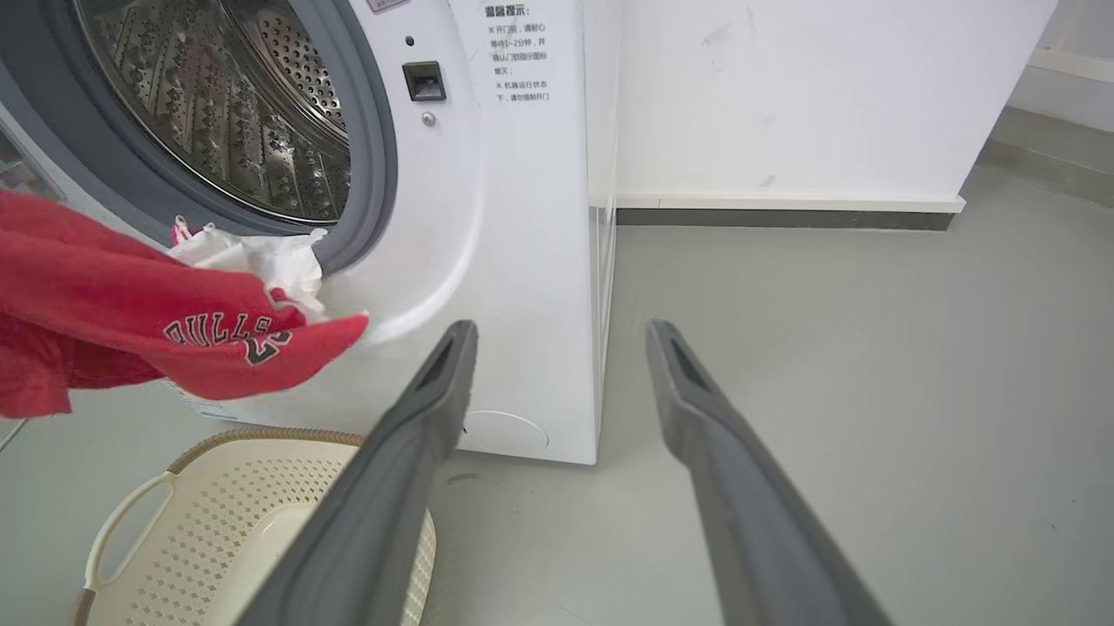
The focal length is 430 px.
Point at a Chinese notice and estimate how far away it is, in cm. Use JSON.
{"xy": [516, 27], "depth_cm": 22.0}
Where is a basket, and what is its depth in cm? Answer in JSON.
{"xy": [249, 481], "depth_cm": 52.1}
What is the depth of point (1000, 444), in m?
0.54
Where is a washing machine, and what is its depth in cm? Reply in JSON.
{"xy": [396, 123], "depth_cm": 28.9}
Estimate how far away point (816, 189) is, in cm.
85.5
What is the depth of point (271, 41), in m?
0.62
